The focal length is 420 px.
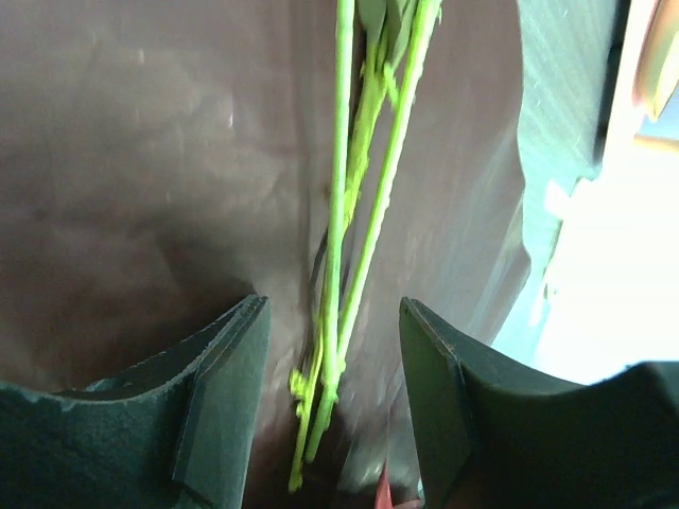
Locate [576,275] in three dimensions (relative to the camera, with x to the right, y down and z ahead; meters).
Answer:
(0.399, 0.031, 0.699)

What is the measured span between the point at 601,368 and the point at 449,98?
0.656m

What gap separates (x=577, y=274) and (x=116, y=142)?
755mm

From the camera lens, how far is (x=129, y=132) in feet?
0.325

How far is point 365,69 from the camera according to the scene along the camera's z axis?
15.0 centimetres

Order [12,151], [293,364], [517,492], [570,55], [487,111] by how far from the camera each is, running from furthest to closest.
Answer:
1. [570,55]
2. [487,111]
3. [293,364]
4. [12,151]
5. [517,492]

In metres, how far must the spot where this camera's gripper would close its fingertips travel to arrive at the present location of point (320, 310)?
0.024

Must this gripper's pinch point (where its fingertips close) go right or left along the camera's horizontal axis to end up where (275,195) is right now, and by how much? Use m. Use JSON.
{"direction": "left", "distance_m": 0.019}

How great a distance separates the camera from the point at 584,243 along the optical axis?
2.273 feet

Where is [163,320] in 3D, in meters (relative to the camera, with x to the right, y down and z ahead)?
(-0.052, 0.019, 0.122)

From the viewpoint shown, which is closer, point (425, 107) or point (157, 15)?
point (157, 15)

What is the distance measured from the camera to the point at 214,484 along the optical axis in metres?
0.089

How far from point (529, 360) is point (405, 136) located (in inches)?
24.13

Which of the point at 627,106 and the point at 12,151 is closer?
the point at 12,151

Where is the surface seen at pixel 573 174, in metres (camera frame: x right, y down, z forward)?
(0.283, -0.100, 0.502)

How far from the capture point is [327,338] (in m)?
0.174

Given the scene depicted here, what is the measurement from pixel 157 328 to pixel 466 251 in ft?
0.740

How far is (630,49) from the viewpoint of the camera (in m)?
0.426

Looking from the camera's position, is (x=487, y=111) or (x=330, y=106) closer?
(x=330, y=106)

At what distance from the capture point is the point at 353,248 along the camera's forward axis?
184 mm

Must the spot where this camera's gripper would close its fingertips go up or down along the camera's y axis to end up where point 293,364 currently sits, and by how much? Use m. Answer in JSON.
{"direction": "down", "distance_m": 0.028}

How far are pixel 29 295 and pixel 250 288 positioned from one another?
6.6 cm

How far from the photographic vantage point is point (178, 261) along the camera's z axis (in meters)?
0.120

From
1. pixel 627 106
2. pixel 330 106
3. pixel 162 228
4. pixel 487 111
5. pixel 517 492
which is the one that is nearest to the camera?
pixel 517 492

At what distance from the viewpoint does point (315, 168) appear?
0.152m

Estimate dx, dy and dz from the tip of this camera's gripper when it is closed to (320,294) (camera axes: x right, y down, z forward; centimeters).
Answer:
(-0.5, -0.3, 2.1)
